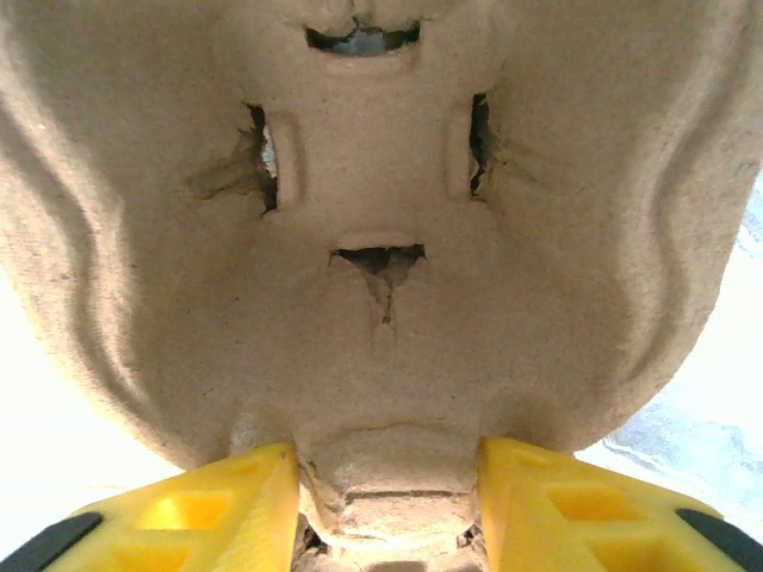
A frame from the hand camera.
[INFO] the top cup tray @ x=383, y=238 lateral position vs fingertips (mm; use signs: + is right): -1
[INFO] depth of the top cup tray @ x=383, y=238 (mm): 108
[INFO] Fingers up or down in cam image for the top cup tray @ x=383, y=238: up
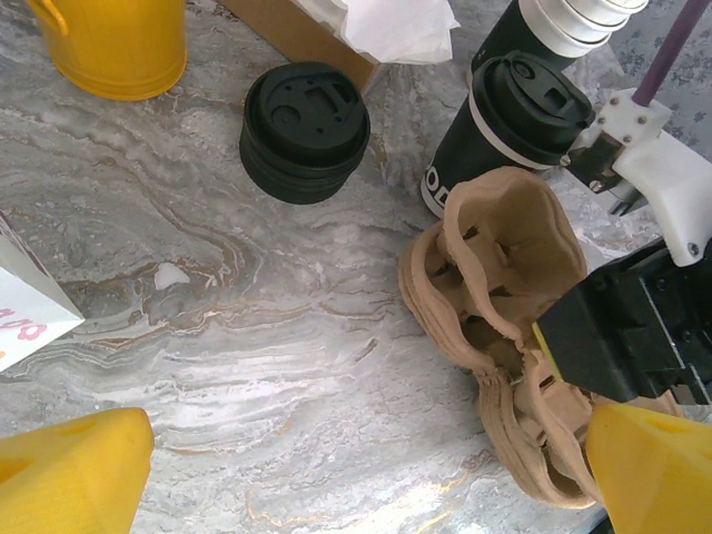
[INFO] the coffee cup @ x=502, y=128 lateral position vs fingertips (mm; count right as positive): +86
[INFO] depth of the coffee cup @ x=502, y=128 (mm): 279
[INFO] Fingers up or down in cam image for the coffee cup @ x=502, y=128: up
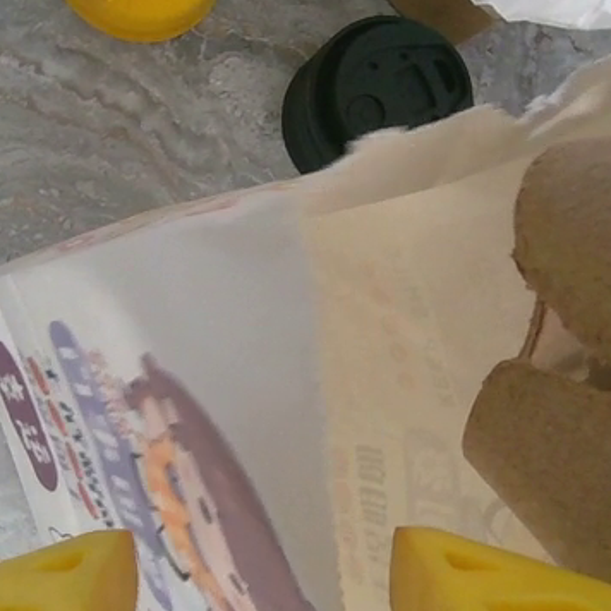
[INFO] the black lid @ x=378, y=83 lateral position vs fingertips (mm; use signs: + is right): +57
[INFO] depth of the black lid @ x=378, y=83 (mm): 327
[INFO] Fingers up or down in cam image for the black lid @ x=378, y=83: up
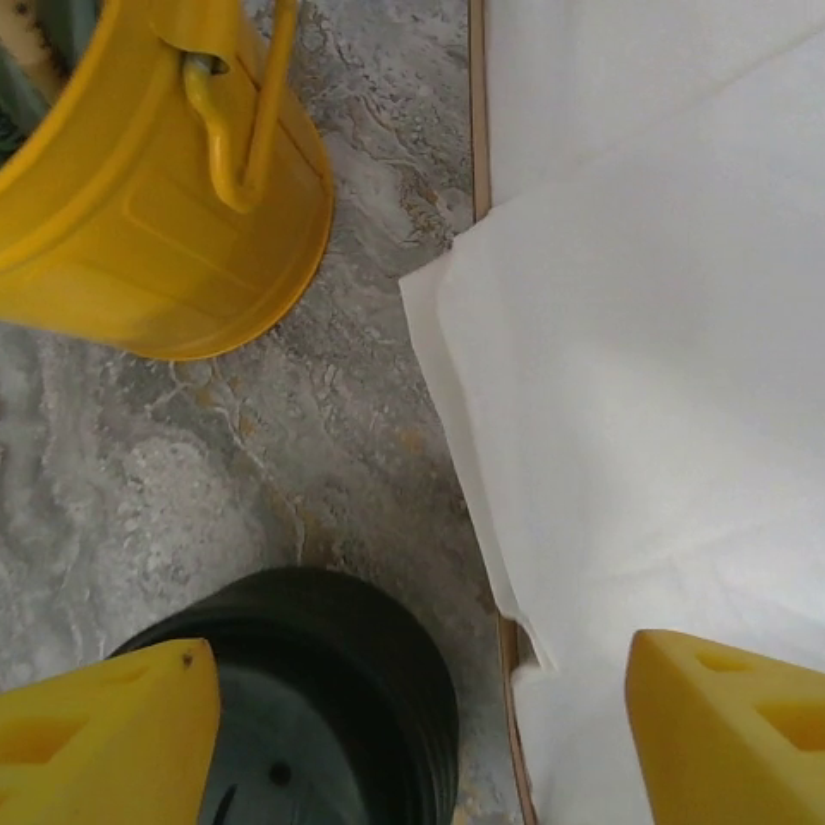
[INFO] the white paper sheet @ x=724, y=342 lateral position vs fingertips (mm; positive means right): +75
[INFO] depth of the black lids @ x=301, y=707 (mm): 132
[INFO] Fingers up or down in cam image for the black lids @ x=301, y=707: down
